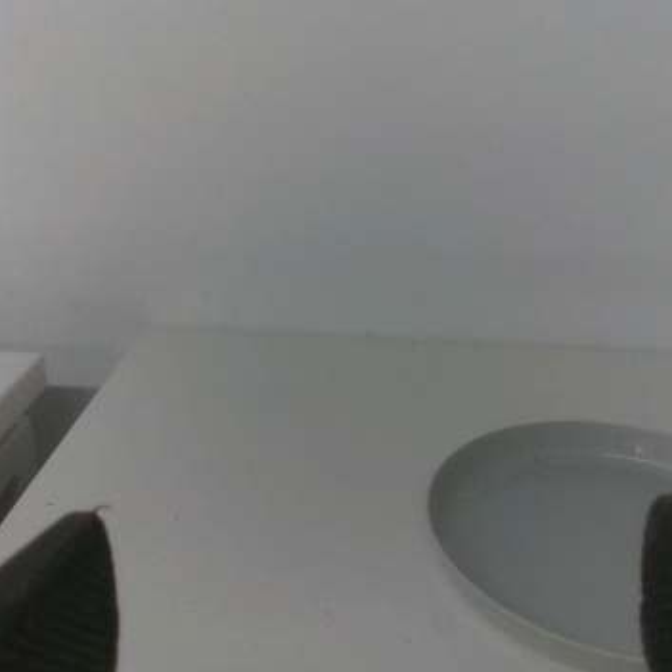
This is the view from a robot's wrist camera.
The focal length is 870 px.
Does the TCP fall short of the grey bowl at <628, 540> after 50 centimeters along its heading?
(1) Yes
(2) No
2
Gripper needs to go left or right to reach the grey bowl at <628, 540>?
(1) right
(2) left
1
